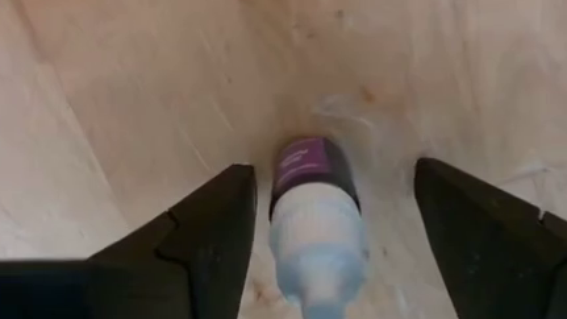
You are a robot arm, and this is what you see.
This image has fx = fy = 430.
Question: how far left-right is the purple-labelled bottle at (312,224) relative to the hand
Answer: Roughly 8 mm to the left for the purple-labelled bottle at (312,224).

